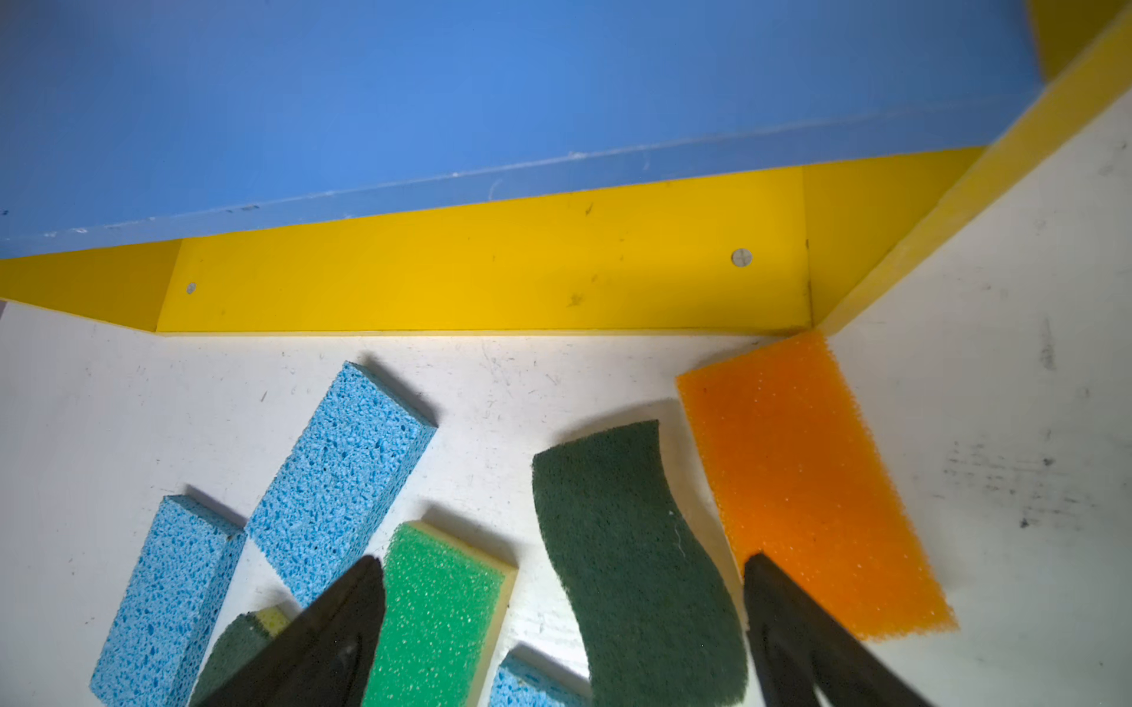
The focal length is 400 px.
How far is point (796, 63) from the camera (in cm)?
7.9
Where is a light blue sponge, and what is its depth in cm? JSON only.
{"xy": [151, 656], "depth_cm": 25.9}
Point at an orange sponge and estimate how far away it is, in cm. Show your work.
Pixel: (808, 499)
Opposite edges: (730, 542), (884, 471)
Size in pixels = √((884 - 730)² + (542 - 471)²) = 170 px
Actual size ≈ 6.8 cm
Distance from the camera = focal length · actual size / size in pixels = 400 · 6.8 / 170 = 16.0 cm
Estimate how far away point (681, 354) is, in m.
0.215
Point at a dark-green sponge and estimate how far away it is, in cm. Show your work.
Pixel: (654, 610)
Opposite edges: (569, 597), (707, 555)
Size in pixels = √((707 - 569)² + (597 - 555)²) = 144 px
Actual size ≈ 6.5 cm
Distance from the camera = focal length · actual size / size in pixels = 400 · 6.5 / 144 = 18.1 cm
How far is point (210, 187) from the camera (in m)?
0.130
